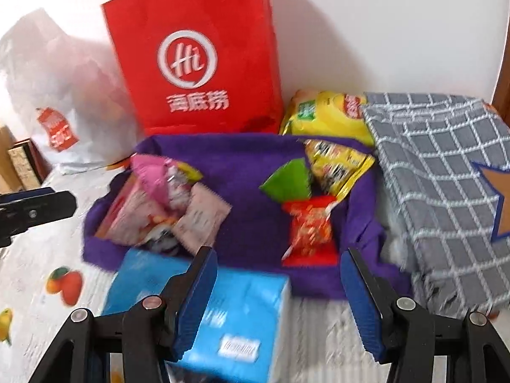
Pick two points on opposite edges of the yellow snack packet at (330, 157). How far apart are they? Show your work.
Actual size: about 7.5 cm
Edge pixels: (308, 139), (357, 180)
Apparent size = sqrt((357 - 308)^2 + (180 - 139)^2) = 64 px
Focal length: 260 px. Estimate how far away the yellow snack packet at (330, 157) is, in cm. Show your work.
Depth = focal length * actual size / apparent size = 260 * 7.5 / 64 = 30.5 cm
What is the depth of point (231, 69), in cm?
30.4
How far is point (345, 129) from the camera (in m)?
0.363
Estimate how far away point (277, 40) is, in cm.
38.5
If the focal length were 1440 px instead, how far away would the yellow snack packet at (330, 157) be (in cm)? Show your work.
Depth = focal length * actual size / apparent size = 1440 * 7.5 / 64 = 168.8 cm
